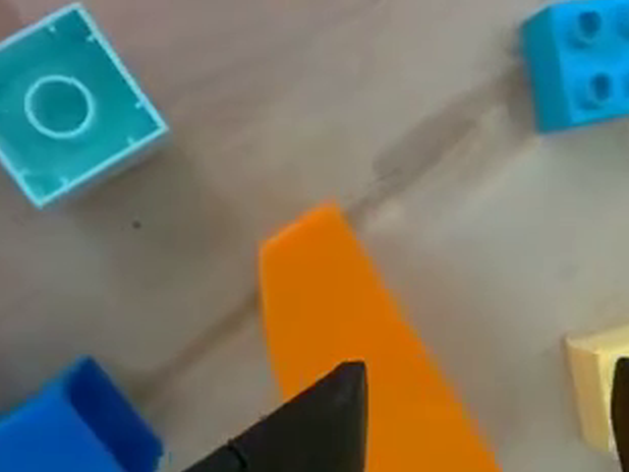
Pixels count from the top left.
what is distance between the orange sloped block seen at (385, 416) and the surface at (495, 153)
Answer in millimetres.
Approximately 81 millimeters.

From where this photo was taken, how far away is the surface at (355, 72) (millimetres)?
About 179 millimeters from the camera.

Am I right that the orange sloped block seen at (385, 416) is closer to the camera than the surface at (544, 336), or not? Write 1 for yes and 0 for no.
1

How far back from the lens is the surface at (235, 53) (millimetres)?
Depth: 176 millimeters.

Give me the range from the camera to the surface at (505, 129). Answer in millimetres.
That's 183 millimeters.

